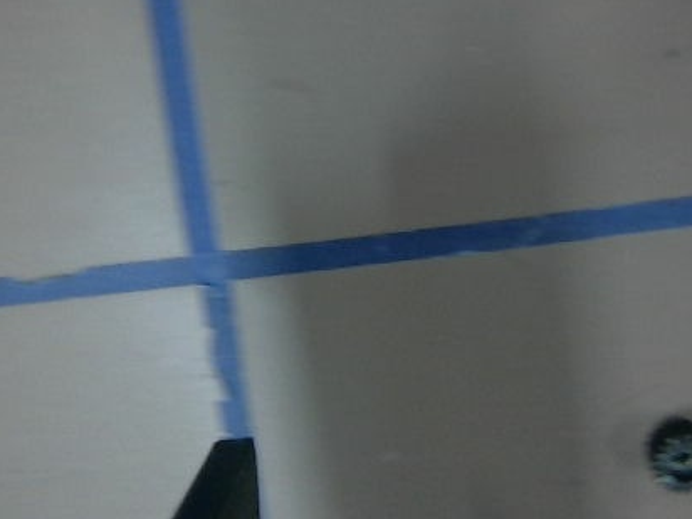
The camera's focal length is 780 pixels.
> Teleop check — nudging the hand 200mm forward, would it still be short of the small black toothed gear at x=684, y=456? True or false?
False.
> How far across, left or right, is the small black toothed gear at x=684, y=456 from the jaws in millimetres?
Right 73mm.
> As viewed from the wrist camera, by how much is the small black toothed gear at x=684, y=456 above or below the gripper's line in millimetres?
Down 50mm.
